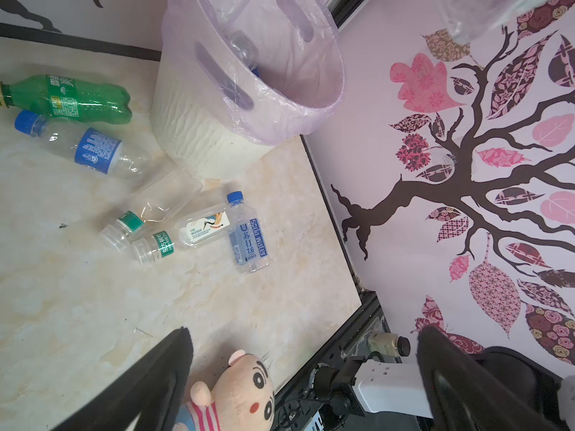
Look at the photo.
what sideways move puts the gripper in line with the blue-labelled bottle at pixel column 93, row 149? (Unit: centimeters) left 30.6 cm
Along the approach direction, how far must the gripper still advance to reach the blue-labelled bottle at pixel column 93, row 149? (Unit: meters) 0.296 m
